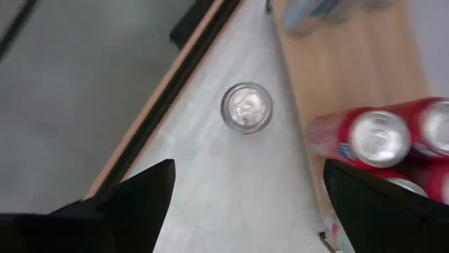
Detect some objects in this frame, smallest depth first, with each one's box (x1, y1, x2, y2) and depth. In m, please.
- red soda can: [382, 97, 449, 160], 0.215 m
- red soda can: [308, 107, 410, 170], 0.218 m
- red soda can: [403, 160, 449, 205], 0.222 m
- silver soda can: [221, 83, 273, 134], 0.267 m
- silver soda can: [283, 0, 336, 35], 0.282 m
- wooden tray: [272, 0, 429, 218], 0.339 m

